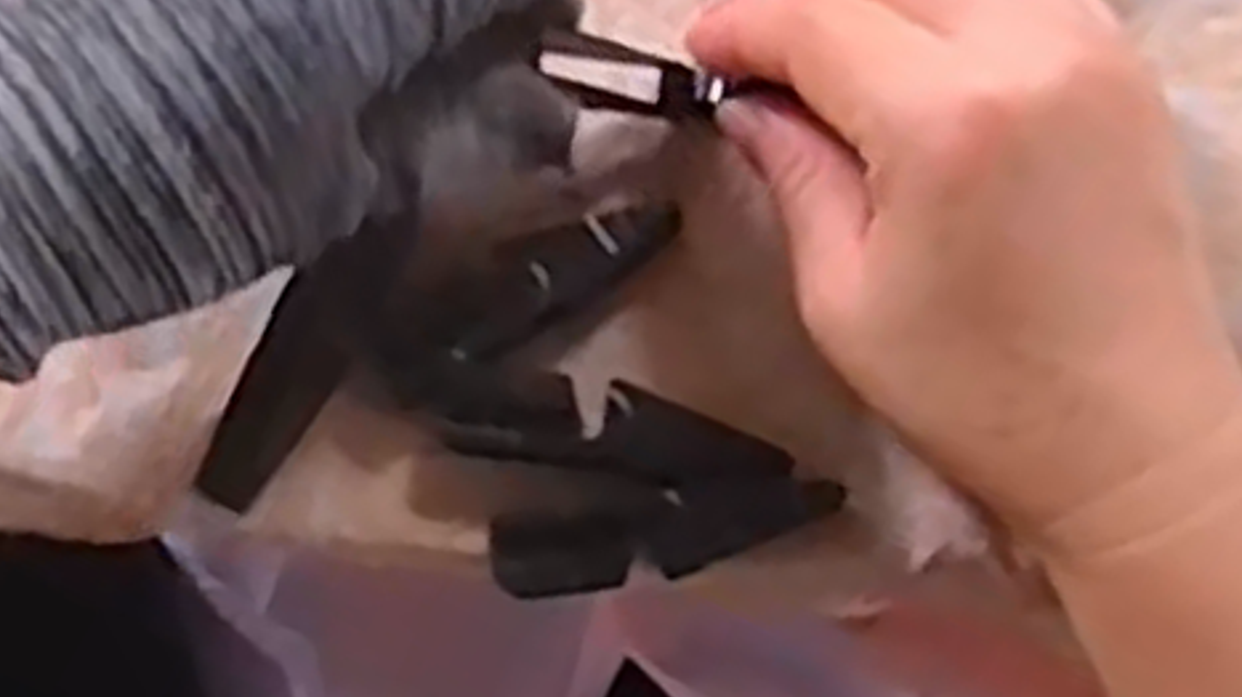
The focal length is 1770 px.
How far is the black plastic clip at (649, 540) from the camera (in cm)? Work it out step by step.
Edge pixels: (488, 562), (845, 504)
Physical span ≈ 6.8 cm
Span in pixels = √((845 − 488)² + (562 − 504)²) = 362 px
Depth = focal length × physical span / span in pixels = 1770 × 6.8 / 362 = 33.2 cm
